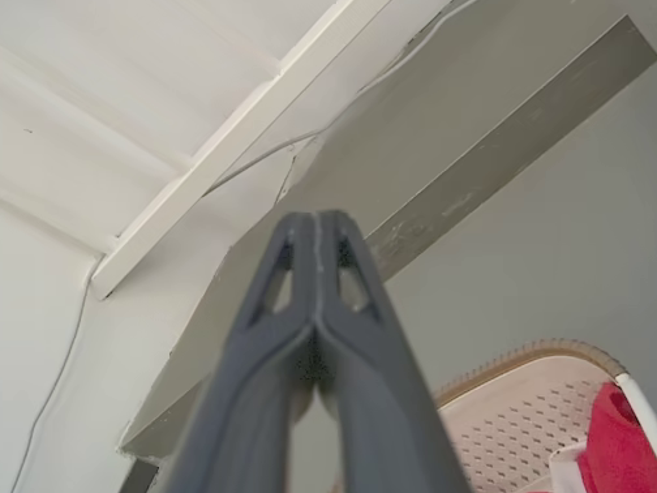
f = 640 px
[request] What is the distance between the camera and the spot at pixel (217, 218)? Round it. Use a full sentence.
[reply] From where the picture was taken, the spot at pixel (217, 218) is about 113 centimetres away.
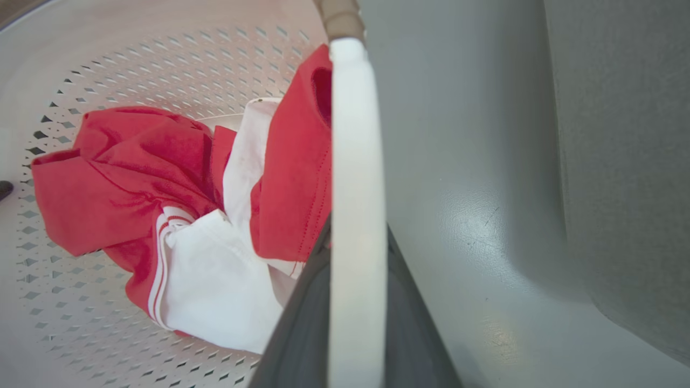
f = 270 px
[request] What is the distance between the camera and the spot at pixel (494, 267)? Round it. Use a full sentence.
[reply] From where the picture was taken, the spot at pixel (494, 267) is about 22 centimetres away.
